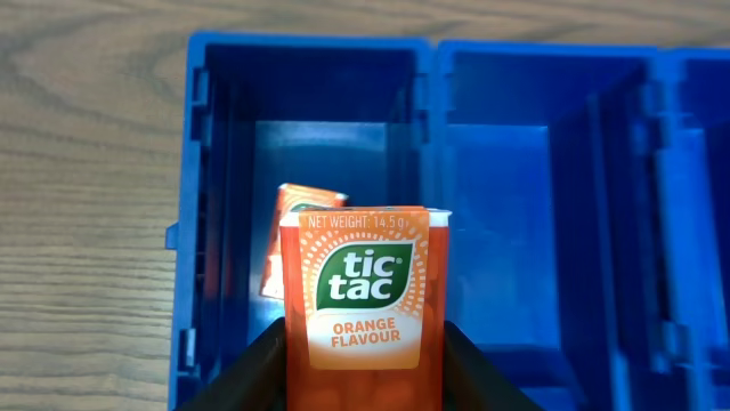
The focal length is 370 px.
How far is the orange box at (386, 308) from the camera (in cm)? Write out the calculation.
True size: about 3.5 cm
Opposite edges: (285, 308), (444, 308)
Size in the image = 444 - 285 = 159 px
Depth = focal length * true size / size in the image = 370 * 3.5 / 159 = 8.1 cm
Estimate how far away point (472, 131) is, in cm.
23.2
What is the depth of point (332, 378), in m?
0.082
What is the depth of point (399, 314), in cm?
8.1
